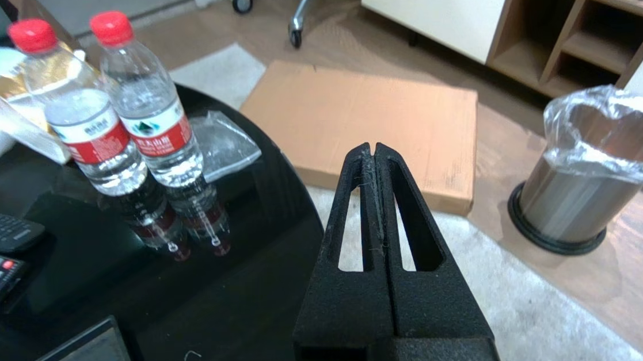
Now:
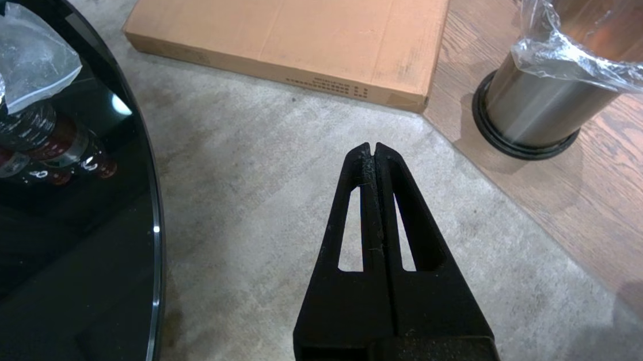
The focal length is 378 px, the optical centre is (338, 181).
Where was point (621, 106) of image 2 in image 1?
[635, 209]
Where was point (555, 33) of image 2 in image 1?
[578, 142]
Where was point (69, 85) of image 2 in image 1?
[250, 164]
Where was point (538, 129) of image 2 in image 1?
[573, 226]
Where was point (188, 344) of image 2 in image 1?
out of view
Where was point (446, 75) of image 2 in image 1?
[481, 186]
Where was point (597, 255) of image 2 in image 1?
out of view
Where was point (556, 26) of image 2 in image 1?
[578, 138]
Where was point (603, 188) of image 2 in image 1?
[642, 280]
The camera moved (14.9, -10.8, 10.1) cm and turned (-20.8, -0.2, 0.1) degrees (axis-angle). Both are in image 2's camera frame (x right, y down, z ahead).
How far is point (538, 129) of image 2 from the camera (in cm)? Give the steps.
Same point in image 1: (573, 226)
Lens distortion: small
Corrected for the turn = (573, 226) rotated by (20.8, 0.2, -0.1) degrees = (580, 86)
Shift in y = 86 - 129 = -43 px
Pixels from centre = 86 - 181 = -95 px
Depth = (focal length × move down - pixels from centre × move ahead) / shift = (378 × (-10.8) - (-95) × 10.1) / (-43) = (-4082.4 - (-959.5)) / (-43) = -3122.9 / (-43) = 72.6 cm
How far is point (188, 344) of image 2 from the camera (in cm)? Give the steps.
Same point in image 1: out of view, so can't triangulate
Depth ≈ 70.5 cm
